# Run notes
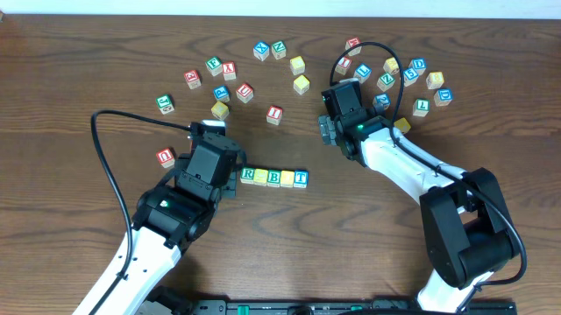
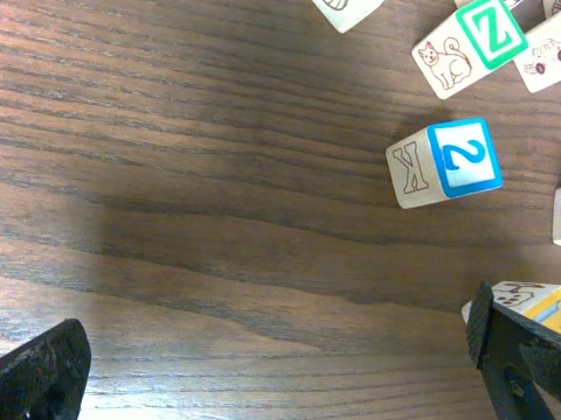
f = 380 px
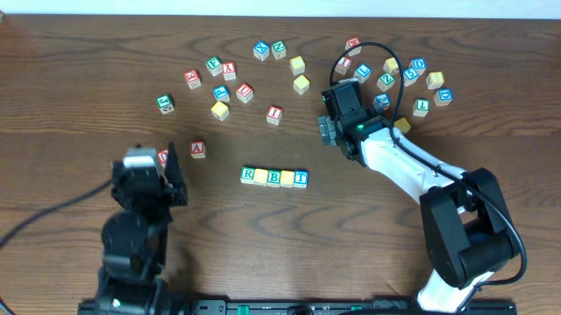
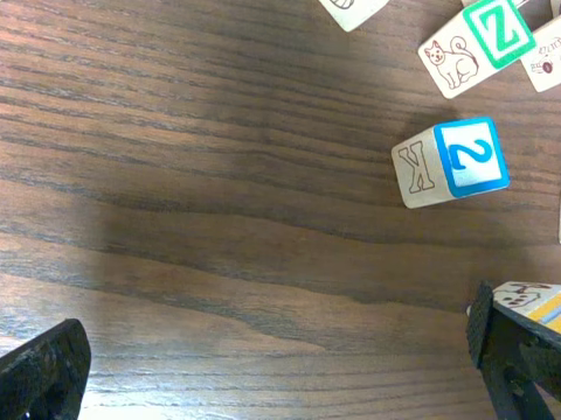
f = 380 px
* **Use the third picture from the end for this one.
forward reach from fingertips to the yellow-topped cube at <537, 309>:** 4.8 centimeters
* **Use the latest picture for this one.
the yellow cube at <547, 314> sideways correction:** 10.9 centimeters right
